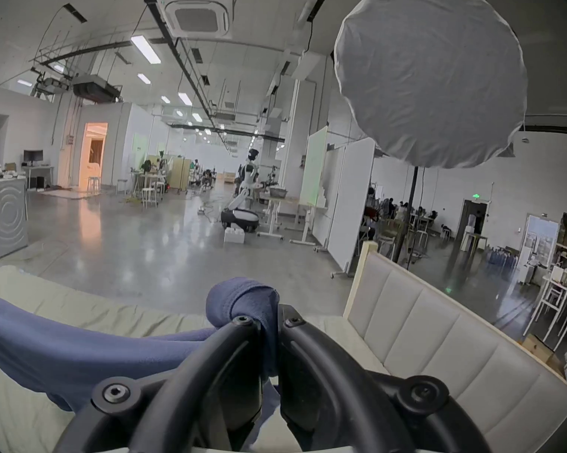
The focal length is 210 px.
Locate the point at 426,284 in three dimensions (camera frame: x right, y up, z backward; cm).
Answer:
(46.9, -19.2, -57.9)

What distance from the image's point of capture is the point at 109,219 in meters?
3.076

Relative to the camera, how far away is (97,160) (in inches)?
191.91

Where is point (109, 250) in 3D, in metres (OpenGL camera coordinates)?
(-2.180, -0.330, -2.058)

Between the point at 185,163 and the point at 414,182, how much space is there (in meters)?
6.320

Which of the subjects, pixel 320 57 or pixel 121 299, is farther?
pixel 320 57

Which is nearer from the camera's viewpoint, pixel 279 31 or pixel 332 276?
pixel 332 276

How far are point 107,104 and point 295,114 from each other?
616.2 centimetres

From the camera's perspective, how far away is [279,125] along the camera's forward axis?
21.879 ft

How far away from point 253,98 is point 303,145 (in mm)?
3165

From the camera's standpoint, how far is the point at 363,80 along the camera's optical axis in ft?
2.163

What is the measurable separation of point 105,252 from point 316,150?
12.553ft

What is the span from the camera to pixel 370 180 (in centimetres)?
228.7

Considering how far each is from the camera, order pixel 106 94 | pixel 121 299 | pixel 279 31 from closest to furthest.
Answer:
pixel 121 299, pixel 279 31, pixel 106 94

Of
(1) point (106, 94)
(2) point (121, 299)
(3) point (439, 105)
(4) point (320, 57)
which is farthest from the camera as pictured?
(1) point (106, 94)

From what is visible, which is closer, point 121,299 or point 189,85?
point 121,299

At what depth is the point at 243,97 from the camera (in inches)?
265.04

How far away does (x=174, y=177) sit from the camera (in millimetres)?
5857

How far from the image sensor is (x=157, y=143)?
6.040 metres

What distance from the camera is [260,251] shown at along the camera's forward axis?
3.118m

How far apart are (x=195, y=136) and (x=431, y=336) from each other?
24.356 feet

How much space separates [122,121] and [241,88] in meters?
4.187

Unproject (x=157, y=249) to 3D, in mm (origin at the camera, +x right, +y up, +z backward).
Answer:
(-1669, -320, -2473)
